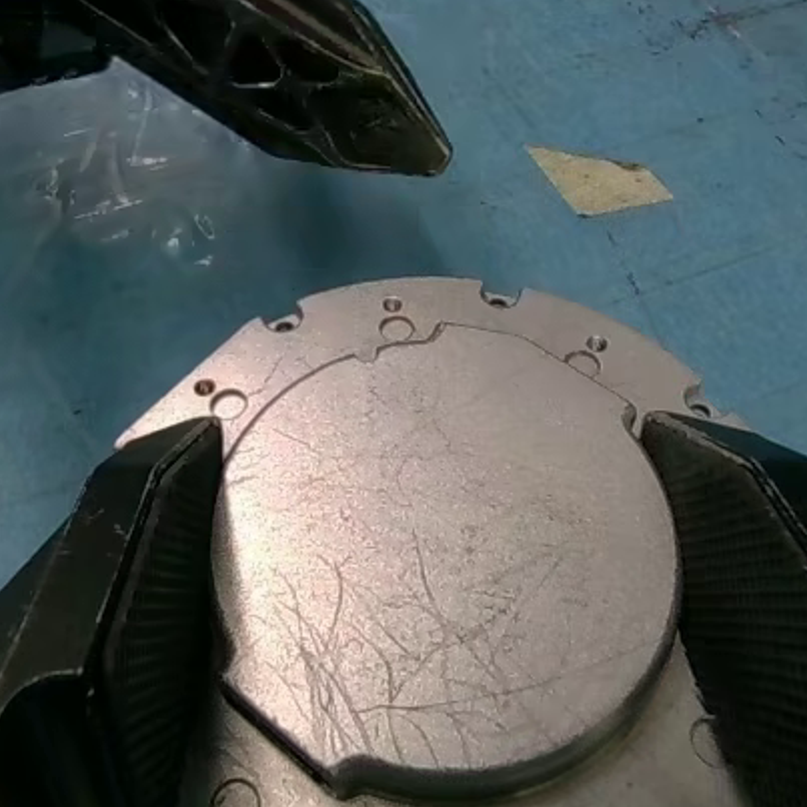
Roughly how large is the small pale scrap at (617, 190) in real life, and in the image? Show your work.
Actual size ~ 2.8 cm
Edges: (550, 179), (669, 199)
Size in pixels = sqrt((669 - 550)**2 + (199 - 179)**2) = 121 px
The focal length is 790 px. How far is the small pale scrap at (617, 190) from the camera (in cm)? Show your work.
Distance from the camera = focal length * actual size / size in pixels = 790 * 2.8 / 121 = 18.3 cm
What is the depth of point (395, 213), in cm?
18.7
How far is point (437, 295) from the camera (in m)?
0.12
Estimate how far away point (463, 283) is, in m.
0.12
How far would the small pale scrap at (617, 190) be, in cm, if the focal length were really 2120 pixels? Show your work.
Distance from the camera = focal length * actual size / size in pixels = 2120 * 2.8 / 121 = 49.1 cm
